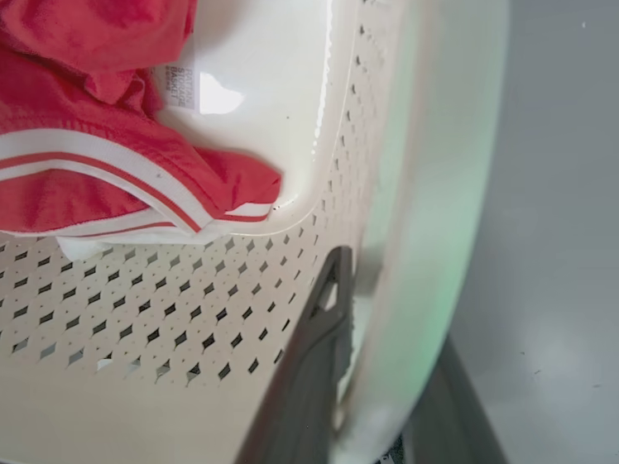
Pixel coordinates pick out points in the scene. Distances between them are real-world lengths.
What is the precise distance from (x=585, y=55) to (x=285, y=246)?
0.284 meters

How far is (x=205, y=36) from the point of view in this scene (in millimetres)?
254

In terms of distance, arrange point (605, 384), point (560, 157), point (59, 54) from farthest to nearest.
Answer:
point (605, 384) → point (560, 157) → point (59, 54)

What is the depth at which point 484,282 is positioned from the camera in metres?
0.409

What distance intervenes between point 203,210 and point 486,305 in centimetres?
31.5

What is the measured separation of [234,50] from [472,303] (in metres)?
0.335

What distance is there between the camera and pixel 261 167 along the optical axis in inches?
10.94

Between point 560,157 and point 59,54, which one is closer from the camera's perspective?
point 59,54

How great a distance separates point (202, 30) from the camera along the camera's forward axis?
253 mm

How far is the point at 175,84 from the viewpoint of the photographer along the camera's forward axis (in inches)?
10.51

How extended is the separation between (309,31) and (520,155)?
8.60 inches

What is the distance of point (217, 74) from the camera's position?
0.263m

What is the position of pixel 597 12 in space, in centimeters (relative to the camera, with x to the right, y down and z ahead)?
(22.3, -17.2, 29.0)

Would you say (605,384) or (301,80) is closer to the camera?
(301,80)

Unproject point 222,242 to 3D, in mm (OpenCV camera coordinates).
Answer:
(-58, 7, 286)

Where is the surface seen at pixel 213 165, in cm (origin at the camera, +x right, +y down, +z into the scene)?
(-6.0, -4.2, 26.9)

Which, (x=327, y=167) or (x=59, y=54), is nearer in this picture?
(x=59, y=54)

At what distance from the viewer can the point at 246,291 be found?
255 millimetres

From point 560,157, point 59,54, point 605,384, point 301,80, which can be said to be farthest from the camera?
point 605,384

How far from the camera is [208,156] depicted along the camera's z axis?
27.3 centimetres

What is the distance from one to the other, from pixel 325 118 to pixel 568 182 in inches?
9.52

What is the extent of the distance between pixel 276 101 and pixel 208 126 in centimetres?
4.8

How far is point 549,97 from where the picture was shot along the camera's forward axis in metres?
0.321
